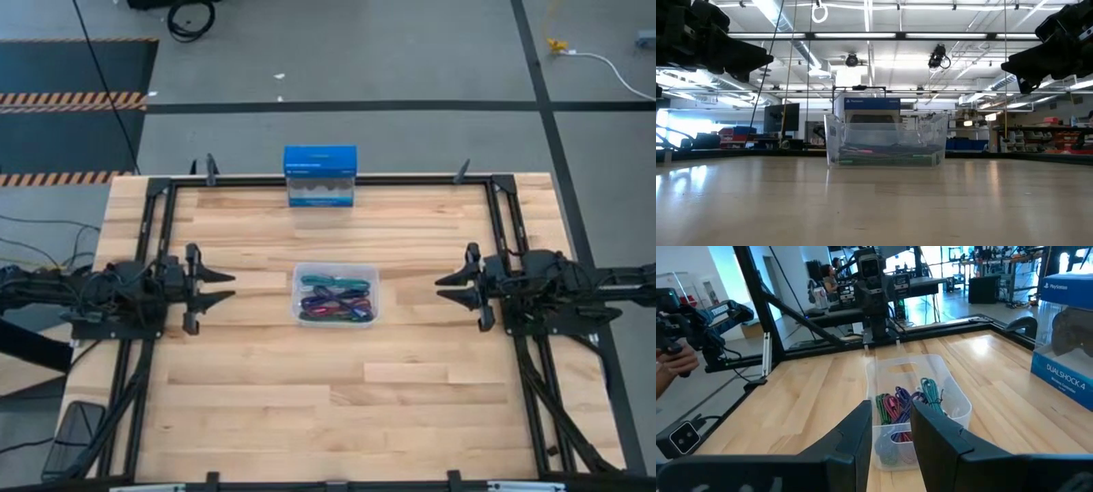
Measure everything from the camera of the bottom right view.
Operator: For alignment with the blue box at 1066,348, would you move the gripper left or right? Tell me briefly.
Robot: Confirmed: right.
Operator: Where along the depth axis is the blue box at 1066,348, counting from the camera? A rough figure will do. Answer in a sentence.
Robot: It's about 37 cm away.
